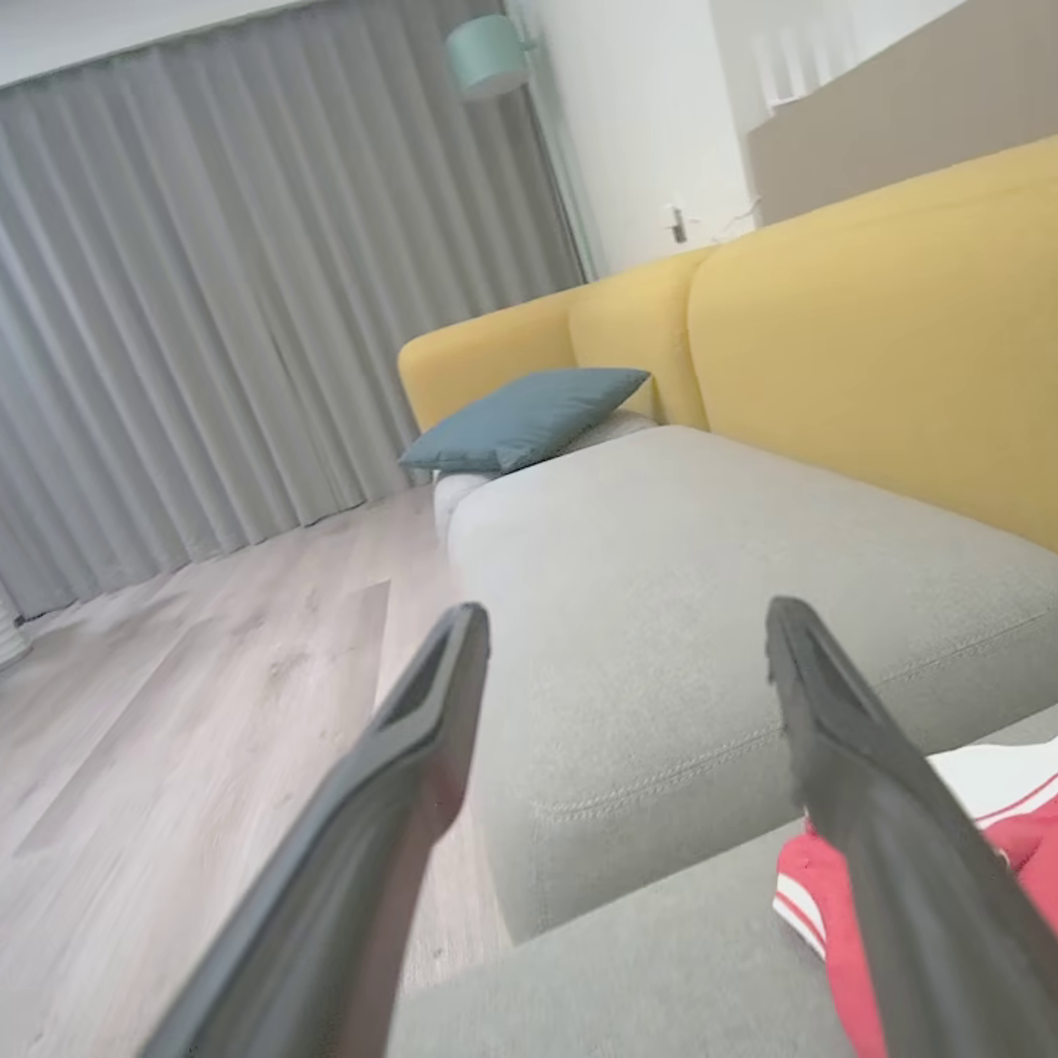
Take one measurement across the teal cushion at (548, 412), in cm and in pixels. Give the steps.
Physical size ≈ 62.7 cm
Edges: (404, 468), (649, 374)
Size in the image = √((649 - 404)² + (468 - 374)²) = 262 px
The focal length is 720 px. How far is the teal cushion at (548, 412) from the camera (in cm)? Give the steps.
Distance from the camera = focal length × physical size / size in the image = 720 × 62.7 / 262 = 172.3 cm
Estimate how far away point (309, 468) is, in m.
3.39
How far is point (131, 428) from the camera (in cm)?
312.7
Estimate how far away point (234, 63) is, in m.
2.90
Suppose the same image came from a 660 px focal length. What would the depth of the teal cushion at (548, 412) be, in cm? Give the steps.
Distance from the camera = focal length × physical size / size in the image = 660 × 62.7 / 262 = 157.9 cm
